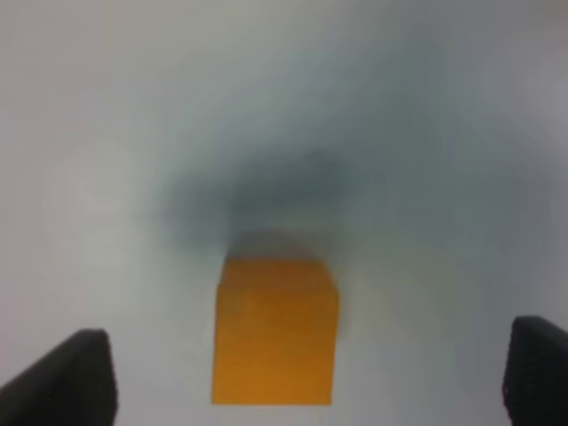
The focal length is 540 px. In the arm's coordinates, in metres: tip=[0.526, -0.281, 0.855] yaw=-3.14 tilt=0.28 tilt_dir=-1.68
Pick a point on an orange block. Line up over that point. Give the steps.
Orange block: at (275, 327)
Going straight down, the gripper lands at: (283, 291)
Gap right in the image ~ -0.003 m
Gap up in the image ~ -0.012 m
Image right, in the arm's axes = (cos(yaw), sin(yaw)) = (cos(-3.14), sin(-3.14)) = (-1.000, -0.002)
Image up, in the arm's axes = (-sin(yaw), cos(yaw)) = (0.002, -1.000)
Move = gap right * image right + gap up * image up = -0.003 * (-1.000, -0.002) + (-0.012) * (0.002, -1.000) = (0.003, 0.012) m
New position = tip + move = (0.526, -0.281) + (0.003, 0.012) = (0.529, -0.269) m
Length of the move = sqrt(0.003**2 + 0.012**2) = 0.012 m
Lined up before the move (within 0.02 m)? 0.012 < 0.02, so yes
